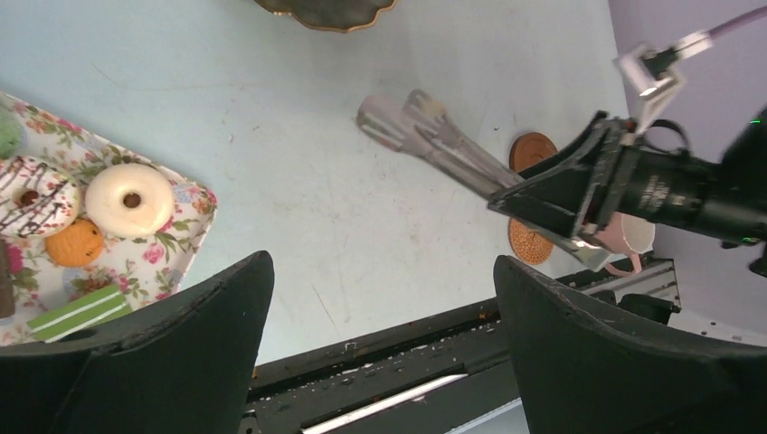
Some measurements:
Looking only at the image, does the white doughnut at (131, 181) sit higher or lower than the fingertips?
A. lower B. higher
B. higher

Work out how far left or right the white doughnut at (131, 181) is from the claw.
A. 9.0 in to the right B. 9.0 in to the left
B. 9.0 in to the left

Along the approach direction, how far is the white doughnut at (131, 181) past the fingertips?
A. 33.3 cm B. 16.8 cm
B. 16.8 cm

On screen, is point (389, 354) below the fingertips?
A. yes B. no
A. yes

